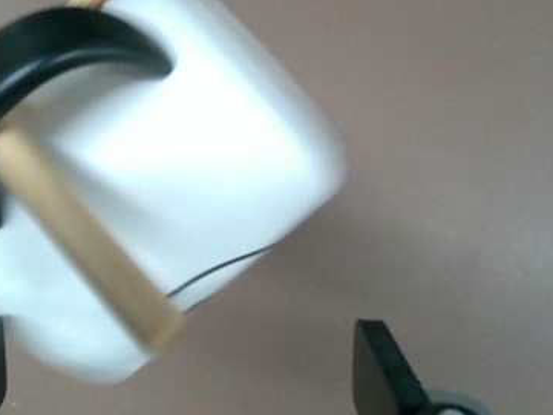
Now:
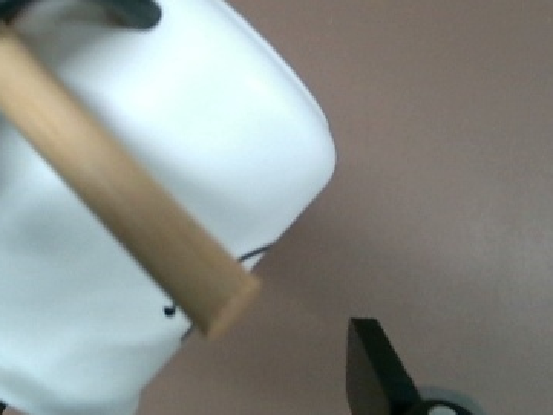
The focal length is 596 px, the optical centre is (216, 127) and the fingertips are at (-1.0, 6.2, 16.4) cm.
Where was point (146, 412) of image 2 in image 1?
[148, 389]
